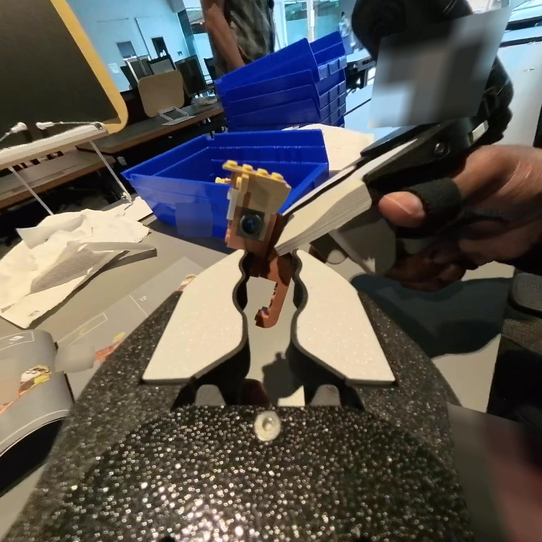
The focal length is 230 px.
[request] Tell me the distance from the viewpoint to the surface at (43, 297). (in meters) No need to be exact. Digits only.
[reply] 0.33
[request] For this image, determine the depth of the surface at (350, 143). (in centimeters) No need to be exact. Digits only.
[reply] 45
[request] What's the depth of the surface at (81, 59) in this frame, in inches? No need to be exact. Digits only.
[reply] 17
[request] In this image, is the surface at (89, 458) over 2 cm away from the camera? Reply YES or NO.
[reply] YES
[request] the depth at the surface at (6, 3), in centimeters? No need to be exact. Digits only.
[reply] 37
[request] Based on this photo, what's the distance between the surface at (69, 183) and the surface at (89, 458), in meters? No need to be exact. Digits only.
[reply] 1.88
